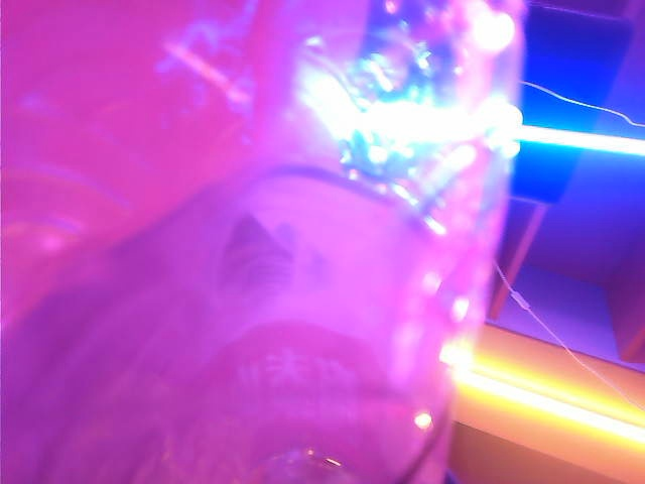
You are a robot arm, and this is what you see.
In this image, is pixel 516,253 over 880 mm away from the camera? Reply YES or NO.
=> YES
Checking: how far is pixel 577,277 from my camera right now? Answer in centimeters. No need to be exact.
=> ~169 cm
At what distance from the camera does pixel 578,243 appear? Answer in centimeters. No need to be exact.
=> ~163 cm
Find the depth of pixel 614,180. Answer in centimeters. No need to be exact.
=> ~149 cm
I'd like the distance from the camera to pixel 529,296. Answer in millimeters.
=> ~1599 mm
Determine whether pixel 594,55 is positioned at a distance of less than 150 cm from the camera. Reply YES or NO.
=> YES
